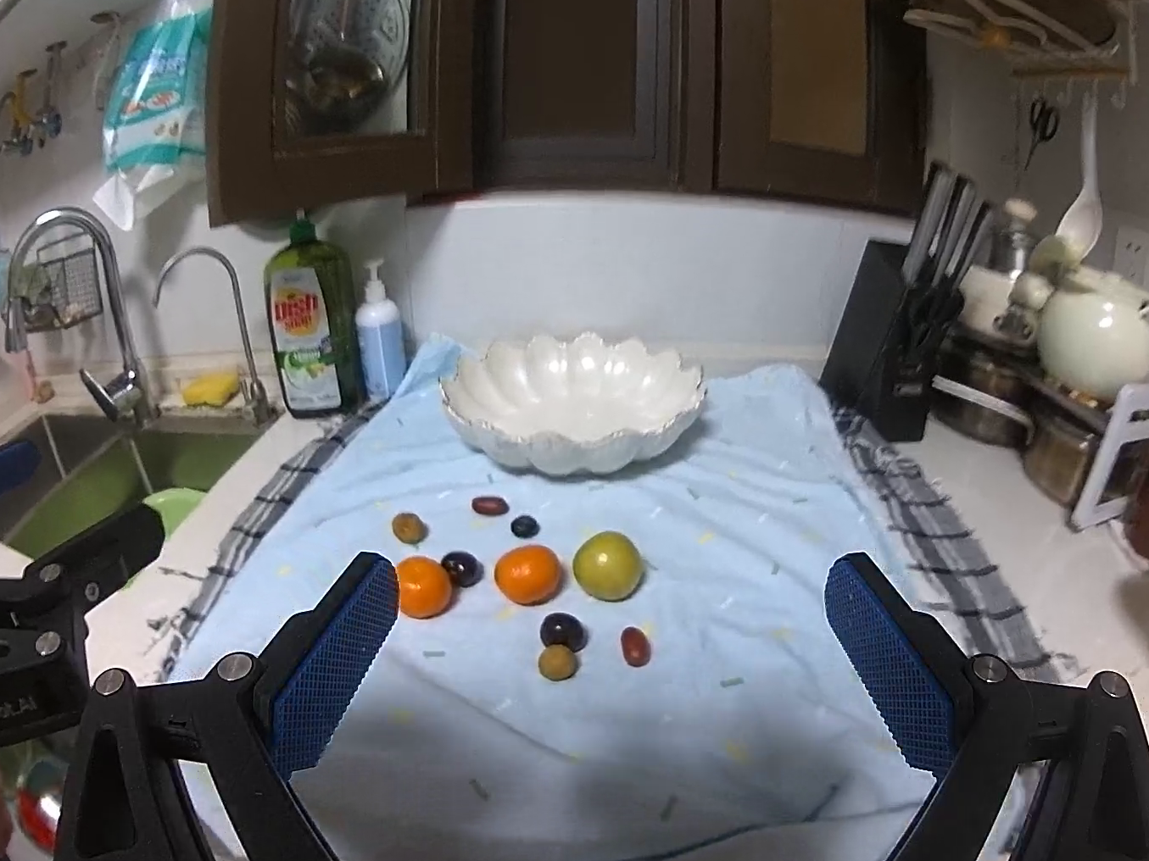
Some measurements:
Q1. The green apple @ (x=607, y=563) — how wide is it in reality? Report lengths in cm.
A1. Approximately 5.0 cm.

Q2. Compute the depth of the white scalloped bowl @ (x=573, y=402) in camera coordinates. Report lengths in cm.
A2. Approximately 64.0 cm.

Q3. I want the one farther from the camera, the knife block @ (x=894, y=342) or the light blue cloth @ (x=605, y=732).
A3. The knife block.

